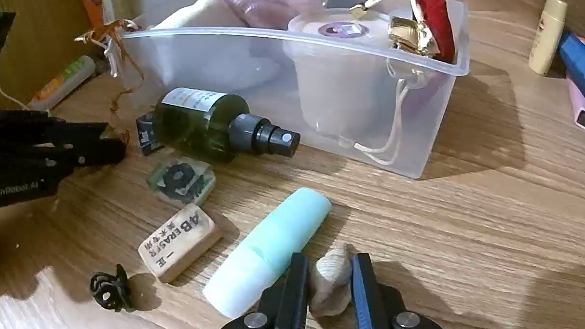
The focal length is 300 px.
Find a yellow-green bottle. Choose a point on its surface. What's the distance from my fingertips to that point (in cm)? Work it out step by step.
Where the fingertips would meet: pixel (329, 272), depth: about 12.9 cm
Yellow-green bottle: pixel (207, 125), depth: about 14.9 cm
Ahead = object depth - fingertip depth = 14.9 - 12.9 = 2.0 cm
Right of the fingertips: about -6.6 cm
Down from the fingertips: about -7.2 cm
Straight-line distance = sqrt(ahead^2 + right^2 + down^2) = sqrt(2.0^2 + (-6.6)^2 + (-7.2)^2) = 10.0 cm
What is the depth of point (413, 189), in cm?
16.2
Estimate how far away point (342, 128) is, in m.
0.162
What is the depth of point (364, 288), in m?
0.093
